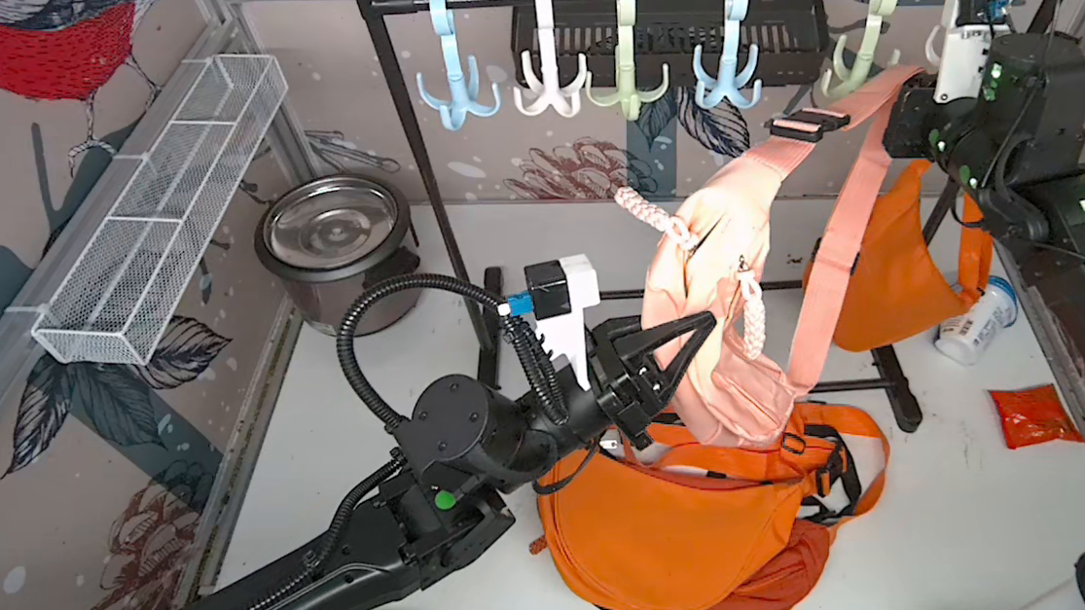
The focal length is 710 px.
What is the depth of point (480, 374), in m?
1.00
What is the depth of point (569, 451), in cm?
52.6
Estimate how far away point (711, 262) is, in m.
0.51
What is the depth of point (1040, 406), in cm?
95.7
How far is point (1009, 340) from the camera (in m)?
1.04
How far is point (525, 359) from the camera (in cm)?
48.5
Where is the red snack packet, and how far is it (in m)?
(1029, 415), 0.945 m
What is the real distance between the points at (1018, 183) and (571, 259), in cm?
32.2
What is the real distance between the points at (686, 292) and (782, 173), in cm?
11.6
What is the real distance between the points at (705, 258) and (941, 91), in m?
0.27
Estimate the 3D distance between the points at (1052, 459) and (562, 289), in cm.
79.9
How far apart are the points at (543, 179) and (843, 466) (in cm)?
68.1
